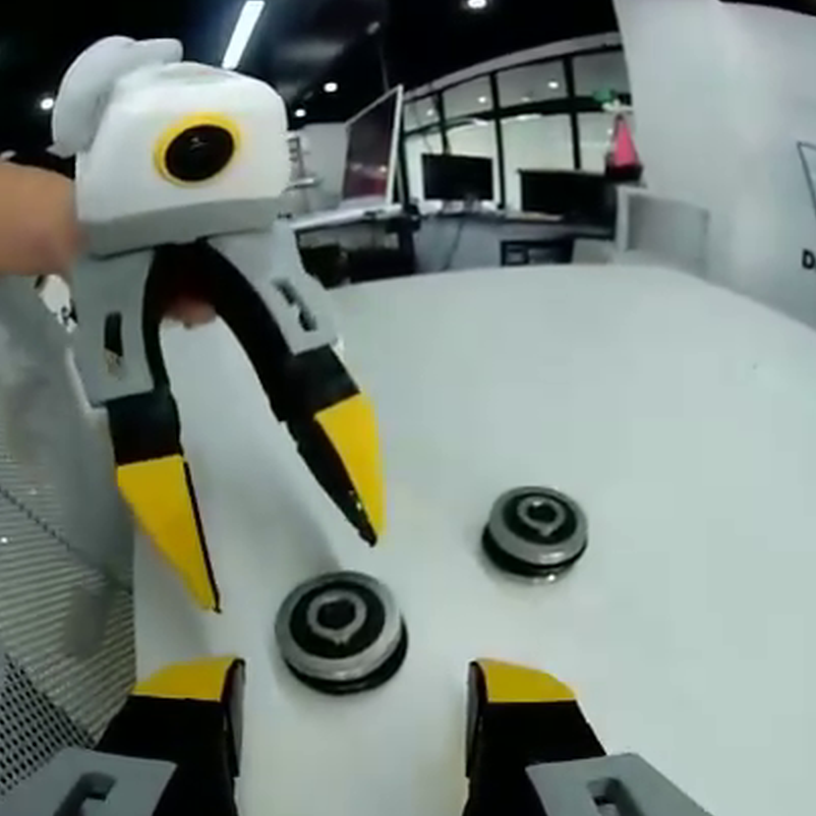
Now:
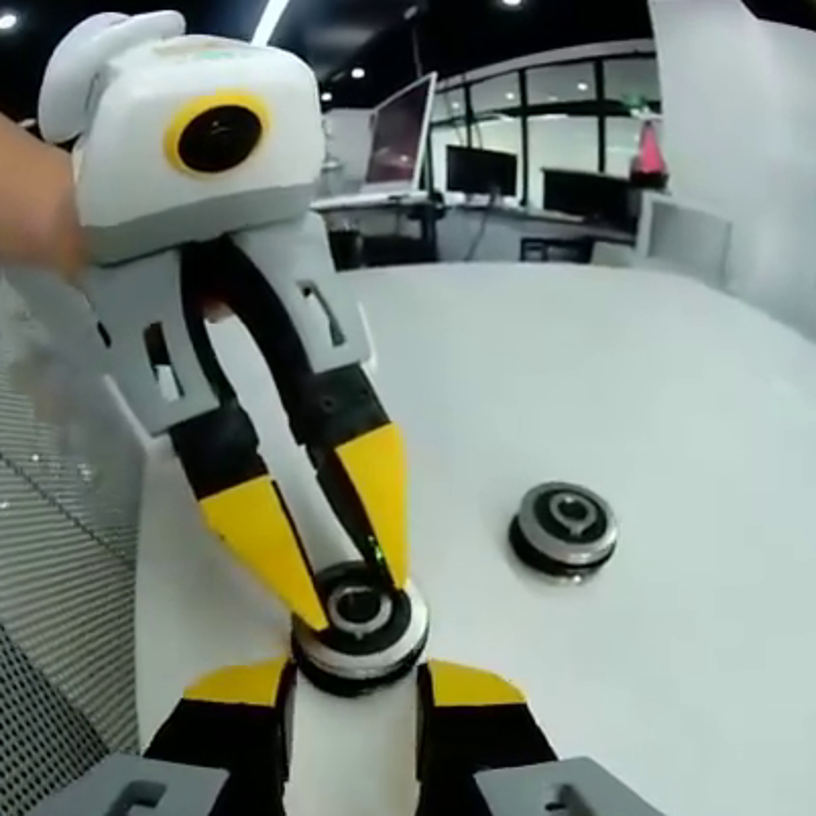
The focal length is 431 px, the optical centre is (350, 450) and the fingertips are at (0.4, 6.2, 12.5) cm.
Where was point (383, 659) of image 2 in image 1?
[360, 661]
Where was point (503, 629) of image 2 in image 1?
[478, 629]
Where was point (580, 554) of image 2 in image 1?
[552, 554]
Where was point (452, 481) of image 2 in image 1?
[426, 490]
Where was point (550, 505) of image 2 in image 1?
[518, 510]
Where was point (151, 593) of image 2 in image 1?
[149, 617]
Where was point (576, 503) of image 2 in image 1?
[545, 506]
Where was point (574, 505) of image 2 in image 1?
[543, 508]
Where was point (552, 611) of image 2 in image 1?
[527, 610]
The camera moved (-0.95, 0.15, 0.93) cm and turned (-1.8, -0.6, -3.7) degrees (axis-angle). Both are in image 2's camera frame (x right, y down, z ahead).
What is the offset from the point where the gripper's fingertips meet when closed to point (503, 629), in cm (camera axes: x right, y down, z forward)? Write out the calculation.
Match in image 1: (478, 629)
Lens distortion: too large to triangulate
Depth ≈ 13.3 cm
Right of the camera ≈ 5.3 cm
Down from the camera ≈ 6.2 cm
Offset = (right, down, depth) − fingertips = (5.3, 6.2, 13.3) − (0.4, 6.2, 12.5) = (4.9, 0.0, 0.8) cm
Would the fingertips close on that exact spot? maybe
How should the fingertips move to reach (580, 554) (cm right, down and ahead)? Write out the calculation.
Match in image 1: (552, 554)
Lens distortion: too large to triangulate
Depth ≈ 13.6 cm
Right of the camera ≈ 8.3 cm
Down from the camera ≈ 3.7 cm
Offset = (right, down, depth) − fingertips = (8.3, 3.7, 13.6) − (0.4, 6.2, 12.5) = (7.9, -2.5, 1.1) cm
Would the fingertips close on that exact spot? no
